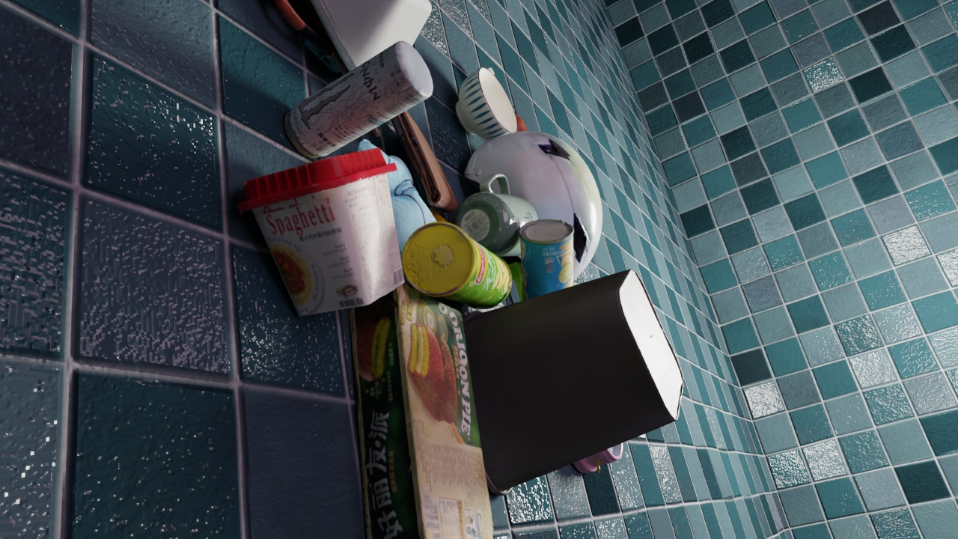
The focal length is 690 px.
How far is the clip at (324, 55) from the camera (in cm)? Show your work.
Opposite edges: (304, 39), (341, 72)
Physical size across the line of sight ≈ 5.7 cm
Size in the image = √((341 − 304)² + (72 − 39)²) = 50 px
Depth = focal length × physical size / size in the image = 690 × 5.7 / 50 = 78.7 cm
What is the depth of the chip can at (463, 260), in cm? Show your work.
Opposite edges: (409, 236), (499, 303)
Physical size across the line of sight ≈ 12.2 cm
Size in the image = √((499 − 409)² + (303 − 236)²) = 112 px
Depth = focal length × physical size / size in the image = 690 × 12.2 / 112 = 75.2 cm
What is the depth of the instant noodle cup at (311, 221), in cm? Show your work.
Opposite edges: (240, 202), (396, 169)
Physical size across the line of sight ≈ 13.9 cm
Size in the image = √((396 − 240)² + (202 − 169)²) = 159 px
Depth = focal length × physical size / size in the image = 690 × 13.9 / 159 = 60.3 cm
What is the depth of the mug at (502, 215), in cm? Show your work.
Opposite edges: (462, 203), (519, 255)
Physical size across the line of sight ≈ 10.2 cm
Size in the image = √((519 − 462)² + (255 − 203)²) = 77 px
Depth = focal length × physical size / size in the image = 690 × 10.2 / 77 = 91.4 cm
